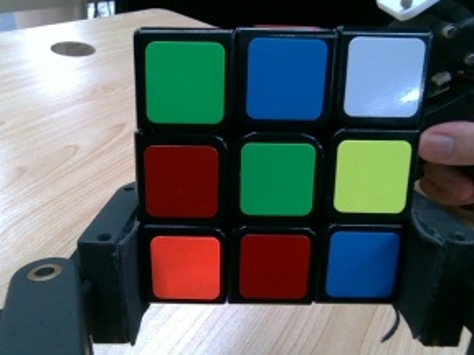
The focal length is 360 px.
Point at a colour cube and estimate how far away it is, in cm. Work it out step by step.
Pixel: (276, 136)
Opposite edges: (135, 166), (416, 164)
Span in the image = sqrt((416 - 135)^2 + (166 - 164)^2) = 281 px
Actual span ≈ 6.1 cm
Depth = focal length * actual span / span in the image = 360 * 6.1 / 281 = 7.8 cm
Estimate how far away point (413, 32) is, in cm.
7.0
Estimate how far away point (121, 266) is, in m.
0.072
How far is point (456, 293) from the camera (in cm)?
7.1
